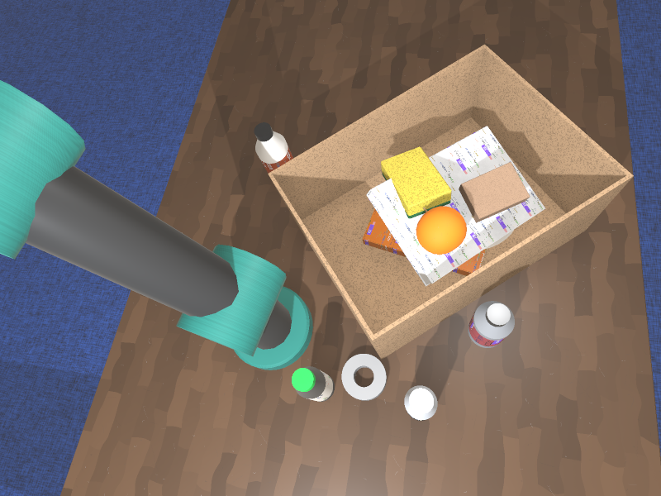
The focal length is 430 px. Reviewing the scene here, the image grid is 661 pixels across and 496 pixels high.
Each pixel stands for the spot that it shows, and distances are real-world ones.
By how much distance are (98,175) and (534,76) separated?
5.716 ft

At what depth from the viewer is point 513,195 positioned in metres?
0.614

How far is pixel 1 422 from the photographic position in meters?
1.504

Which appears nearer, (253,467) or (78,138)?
(78,138)

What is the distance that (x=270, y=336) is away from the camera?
0.637 m

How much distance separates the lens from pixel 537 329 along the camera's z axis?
663 mm

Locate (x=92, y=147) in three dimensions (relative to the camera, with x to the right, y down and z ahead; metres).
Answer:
(-1.078, -0.454, 1.931)

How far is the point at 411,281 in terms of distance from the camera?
0.724 metres

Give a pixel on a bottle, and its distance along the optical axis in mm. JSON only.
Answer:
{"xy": [420, 403], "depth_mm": 526}

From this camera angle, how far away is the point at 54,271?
1.708 meters

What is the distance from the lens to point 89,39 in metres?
2.229

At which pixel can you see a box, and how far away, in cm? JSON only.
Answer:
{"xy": [493, 192], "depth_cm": 61.9}

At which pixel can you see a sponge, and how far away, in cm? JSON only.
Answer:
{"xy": [416, 182], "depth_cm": 62.3}

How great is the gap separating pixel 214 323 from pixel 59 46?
2451 millimetres

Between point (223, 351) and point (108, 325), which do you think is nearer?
point (223, 351)

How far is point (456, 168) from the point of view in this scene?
66.3 centimetres

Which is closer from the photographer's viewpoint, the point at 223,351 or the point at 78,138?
the point at 78,138

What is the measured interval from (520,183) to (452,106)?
22.3cm

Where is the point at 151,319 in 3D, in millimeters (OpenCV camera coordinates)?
(-329, 132, 786)

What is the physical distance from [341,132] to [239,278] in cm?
28.5
